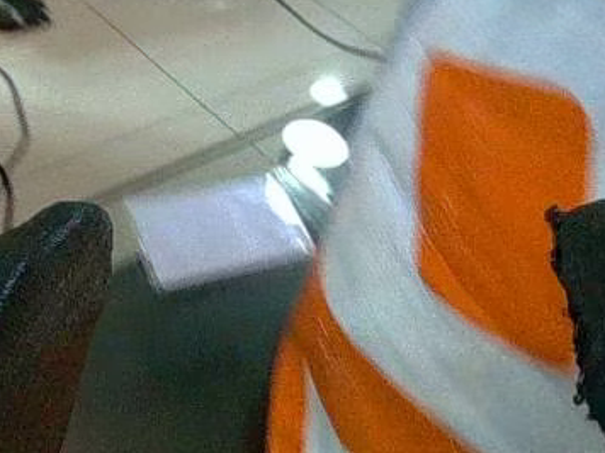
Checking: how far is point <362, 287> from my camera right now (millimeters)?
208
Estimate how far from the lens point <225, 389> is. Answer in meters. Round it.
0.30
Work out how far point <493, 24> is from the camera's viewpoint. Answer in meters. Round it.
0.15
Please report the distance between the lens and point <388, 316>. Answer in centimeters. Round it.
20
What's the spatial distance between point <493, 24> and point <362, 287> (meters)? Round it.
0.09
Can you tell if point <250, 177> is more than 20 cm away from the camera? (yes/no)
Yes.
